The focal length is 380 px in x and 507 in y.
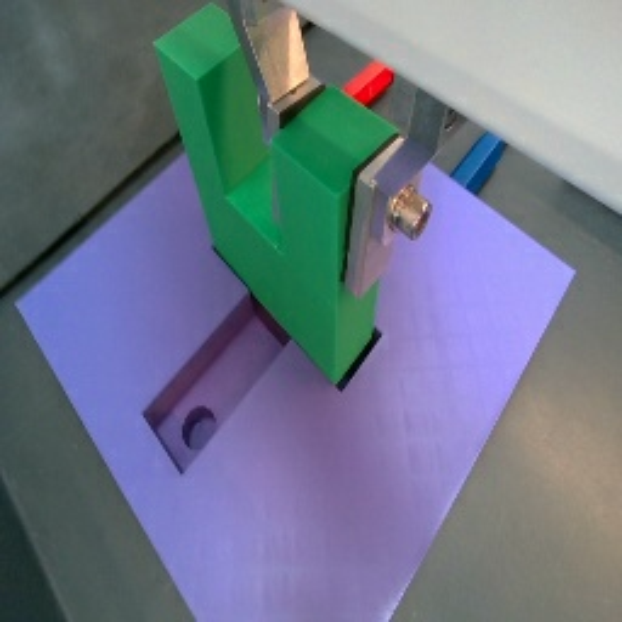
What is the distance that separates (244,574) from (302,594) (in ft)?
0.084

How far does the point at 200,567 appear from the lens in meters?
0.164

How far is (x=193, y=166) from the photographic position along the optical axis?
19.2 cm

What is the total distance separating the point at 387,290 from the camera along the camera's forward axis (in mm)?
214

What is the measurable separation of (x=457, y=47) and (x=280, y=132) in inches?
2.86

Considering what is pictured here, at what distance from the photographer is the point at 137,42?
12.55 inches

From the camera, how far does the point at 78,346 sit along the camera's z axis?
0.208 m

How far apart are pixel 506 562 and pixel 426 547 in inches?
3.05

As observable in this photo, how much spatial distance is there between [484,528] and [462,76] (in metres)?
0.206

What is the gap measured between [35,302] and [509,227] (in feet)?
0.925

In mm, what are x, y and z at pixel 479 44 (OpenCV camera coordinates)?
(29, -34, 63)

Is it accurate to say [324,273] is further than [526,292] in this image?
No

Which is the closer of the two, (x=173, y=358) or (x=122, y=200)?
(x=173, y=358)

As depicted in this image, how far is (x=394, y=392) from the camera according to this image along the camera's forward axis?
7.52 inches

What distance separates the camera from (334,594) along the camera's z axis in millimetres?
157

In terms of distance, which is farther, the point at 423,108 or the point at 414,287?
the point at 414,287

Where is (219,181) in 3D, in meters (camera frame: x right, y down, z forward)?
(-0.039, -0.046, 0.176)

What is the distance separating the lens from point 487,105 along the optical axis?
65 mm

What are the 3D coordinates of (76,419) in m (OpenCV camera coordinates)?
(-0.150, 0.052, 0.249)

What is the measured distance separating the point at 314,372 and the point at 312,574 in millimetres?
70

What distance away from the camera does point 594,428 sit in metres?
0.232

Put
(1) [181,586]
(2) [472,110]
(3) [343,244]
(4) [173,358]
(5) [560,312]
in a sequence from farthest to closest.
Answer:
(5) [560,312] > (4) [173,358] > (1) [181,586] > (3) [343,244] > (2) [472,110]

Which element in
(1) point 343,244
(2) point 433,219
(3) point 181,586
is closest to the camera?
(1) point 343,244
